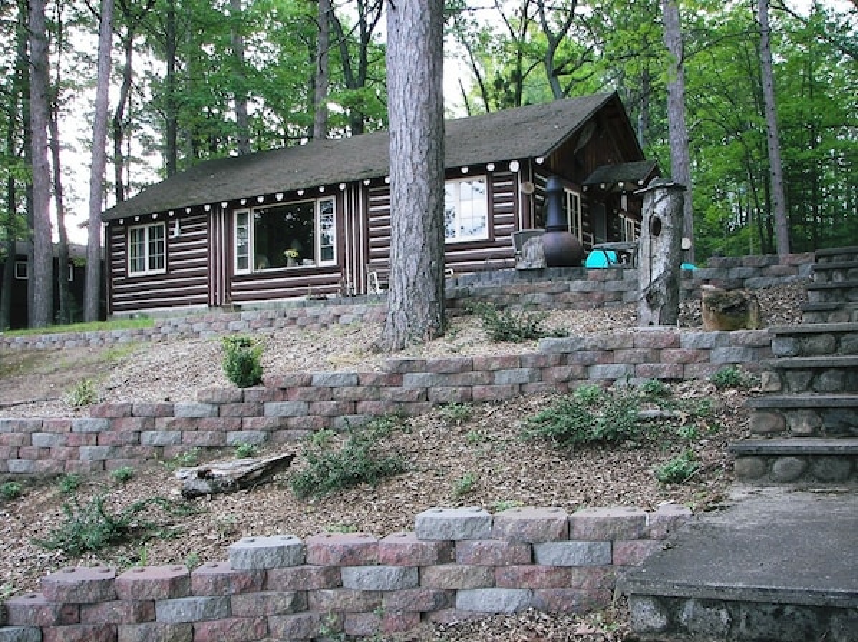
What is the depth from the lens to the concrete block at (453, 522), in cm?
366.0
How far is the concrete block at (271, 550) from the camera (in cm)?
381.4
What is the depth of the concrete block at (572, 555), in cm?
344.5
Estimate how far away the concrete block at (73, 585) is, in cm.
387.5
